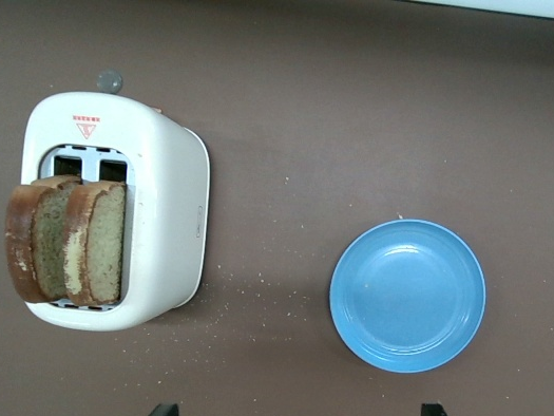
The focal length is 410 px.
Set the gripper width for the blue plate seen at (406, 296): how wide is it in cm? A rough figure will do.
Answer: 20
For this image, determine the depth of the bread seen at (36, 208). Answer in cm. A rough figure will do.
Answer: 32
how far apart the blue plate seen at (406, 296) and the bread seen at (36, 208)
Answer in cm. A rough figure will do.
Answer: 41
